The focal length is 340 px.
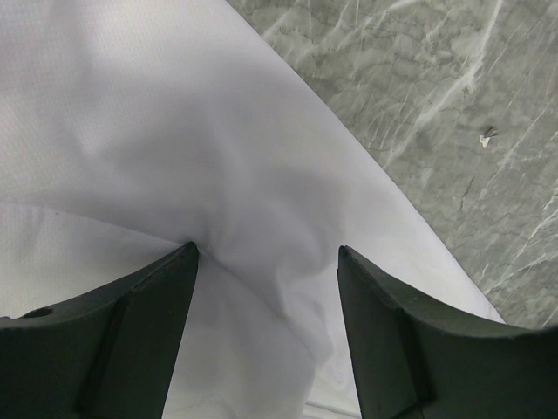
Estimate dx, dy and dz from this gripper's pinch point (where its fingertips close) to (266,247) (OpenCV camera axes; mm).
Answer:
(0, -1, 13)

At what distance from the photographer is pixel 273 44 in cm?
13.8

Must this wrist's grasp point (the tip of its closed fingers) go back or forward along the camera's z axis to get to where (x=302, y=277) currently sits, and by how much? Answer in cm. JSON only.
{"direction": "forward", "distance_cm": 2.7}

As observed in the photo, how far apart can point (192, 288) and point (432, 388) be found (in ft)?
0.358

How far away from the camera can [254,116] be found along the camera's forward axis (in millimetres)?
145

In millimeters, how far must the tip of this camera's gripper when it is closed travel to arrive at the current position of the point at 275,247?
16

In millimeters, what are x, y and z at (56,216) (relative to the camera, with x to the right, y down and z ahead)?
(-87, 2, 133)

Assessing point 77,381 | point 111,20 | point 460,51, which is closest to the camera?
point 77,381

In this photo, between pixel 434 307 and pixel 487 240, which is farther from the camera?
pixel 487 240

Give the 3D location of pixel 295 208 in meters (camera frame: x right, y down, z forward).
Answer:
(0.008, -0.002, 0.165)

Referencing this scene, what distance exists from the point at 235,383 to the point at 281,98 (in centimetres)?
14.9

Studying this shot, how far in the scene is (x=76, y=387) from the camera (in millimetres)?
66

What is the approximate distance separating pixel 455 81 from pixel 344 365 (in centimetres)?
17.6

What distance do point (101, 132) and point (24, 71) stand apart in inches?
1.13

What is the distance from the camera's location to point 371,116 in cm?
16.7

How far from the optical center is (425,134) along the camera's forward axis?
0.602 feet

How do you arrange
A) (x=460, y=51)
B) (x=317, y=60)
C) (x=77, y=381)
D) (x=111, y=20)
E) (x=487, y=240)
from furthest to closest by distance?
1. (x=487, y=240)
2. (x=460, y=51)
3. (x=317, y=60)
4. (x=111, y=20)
5. (x=77, y=381)

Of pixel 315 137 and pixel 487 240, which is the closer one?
pixel 315 137

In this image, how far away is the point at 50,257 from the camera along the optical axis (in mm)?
135

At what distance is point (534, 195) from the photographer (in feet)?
0.784

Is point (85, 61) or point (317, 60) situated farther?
point (317, 60)

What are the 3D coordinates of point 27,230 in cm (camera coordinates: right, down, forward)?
(-9.6, 0.7, 13.0)

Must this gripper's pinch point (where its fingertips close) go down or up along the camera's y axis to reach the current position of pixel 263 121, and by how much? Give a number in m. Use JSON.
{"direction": "up", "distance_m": 0.057}

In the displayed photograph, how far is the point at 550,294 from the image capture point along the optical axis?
0.964ft

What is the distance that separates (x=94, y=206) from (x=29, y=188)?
0.89 inches

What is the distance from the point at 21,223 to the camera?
12.8cm

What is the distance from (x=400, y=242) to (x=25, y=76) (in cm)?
18.9
